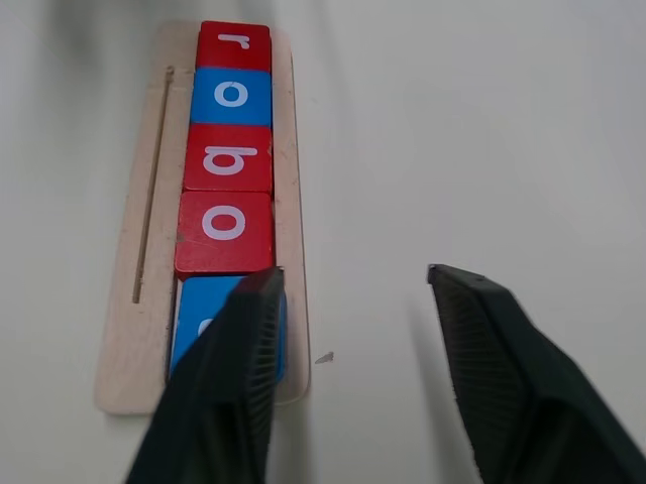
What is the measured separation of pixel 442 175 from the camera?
6.85 inches

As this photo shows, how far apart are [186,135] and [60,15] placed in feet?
0.32

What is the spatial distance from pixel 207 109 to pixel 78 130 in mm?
52

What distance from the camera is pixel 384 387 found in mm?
130

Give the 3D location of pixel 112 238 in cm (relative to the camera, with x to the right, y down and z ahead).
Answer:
(-7.2, -0.1, 13.9)

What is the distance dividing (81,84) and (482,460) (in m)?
0.20

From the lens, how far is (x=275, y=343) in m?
0.09

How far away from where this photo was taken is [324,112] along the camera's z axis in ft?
0.59

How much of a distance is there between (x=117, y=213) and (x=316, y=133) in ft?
0.28

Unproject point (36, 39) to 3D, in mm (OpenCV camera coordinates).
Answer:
(-126, -91, 176)

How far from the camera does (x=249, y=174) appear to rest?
0.490 feet

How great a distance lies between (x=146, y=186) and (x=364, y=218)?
8.4cm

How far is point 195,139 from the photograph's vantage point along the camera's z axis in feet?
0.50

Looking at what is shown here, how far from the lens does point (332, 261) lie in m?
0.15

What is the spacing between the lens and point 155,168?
0.15 metres

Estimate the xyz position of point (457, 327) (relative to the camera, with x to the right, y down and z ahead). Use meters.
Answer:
(0.031, 0.019, 0.088)

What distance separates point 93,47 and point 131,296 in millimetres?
125

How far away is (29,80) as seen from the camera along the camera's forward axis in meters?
0.17

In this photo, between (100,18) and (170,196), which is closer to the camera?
(170,196)

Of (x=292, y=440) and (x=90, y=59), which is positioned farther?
(x=90, y=59)
